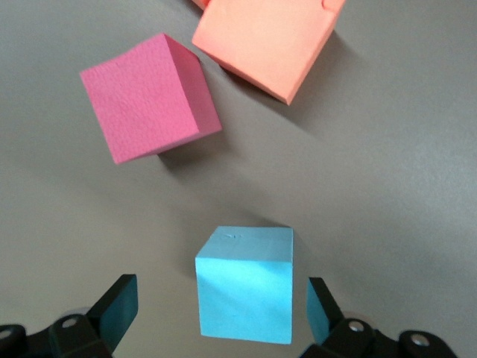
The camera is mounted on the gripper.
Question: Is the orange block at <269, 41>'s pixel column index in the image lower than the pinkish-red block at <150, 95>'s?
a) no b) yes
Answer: a

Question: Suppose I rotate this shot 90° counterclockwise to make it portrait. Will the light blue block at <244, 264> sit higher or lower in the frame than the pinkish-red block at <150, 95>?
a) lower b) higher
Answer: b

